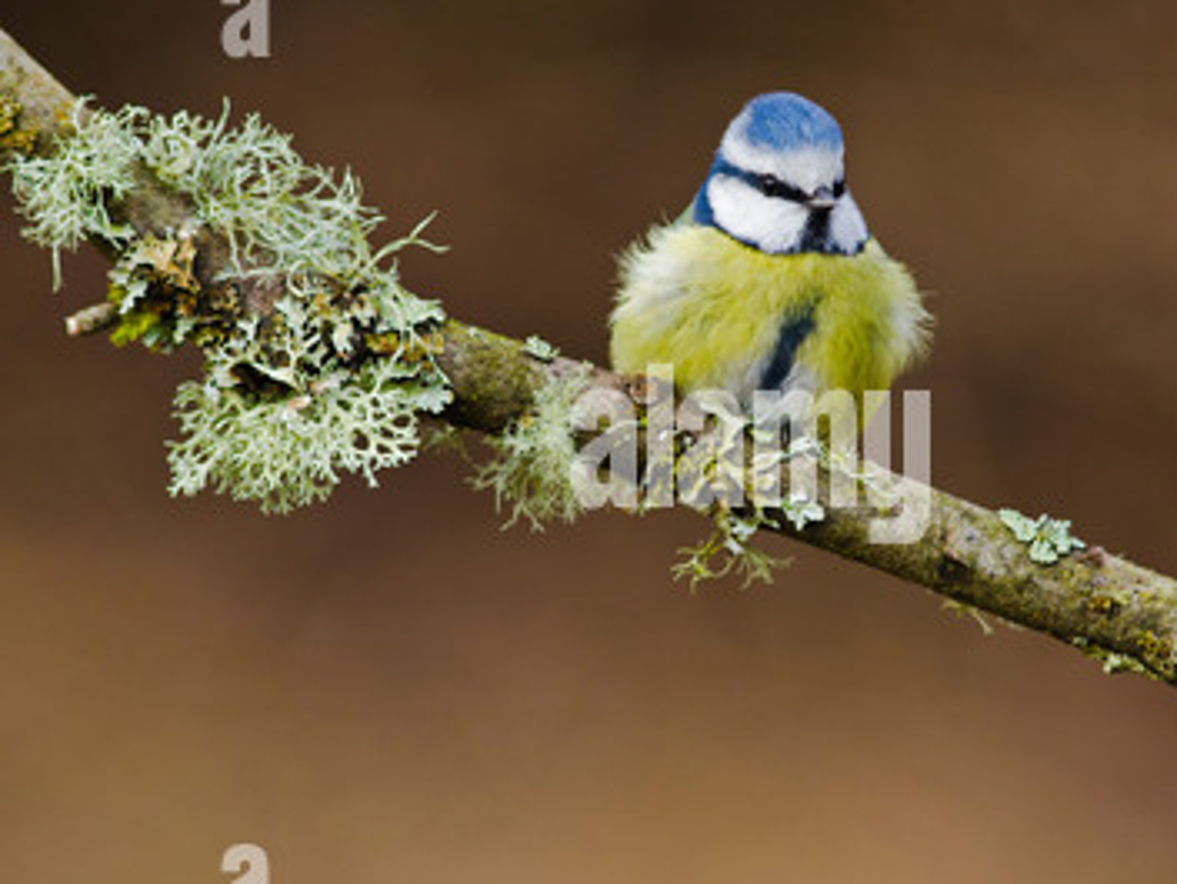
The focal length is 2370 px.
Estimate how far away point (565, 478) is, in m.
0.339
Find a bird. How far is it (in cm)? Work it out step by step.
Pixel: (768, 271)
Opposite edges: (715, 388), (838, 125)
Apparent size = sqrt((838 - 715)^2 + (388 - 125)^2) = 290 px
True size ≈ 4.8 cm
Depth = focal length * true size / apparent size = 2370 * 4.8 / 290 = 39.2 cm
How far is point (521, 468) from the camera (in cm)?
33.9
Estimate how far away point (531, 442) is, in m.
0.333
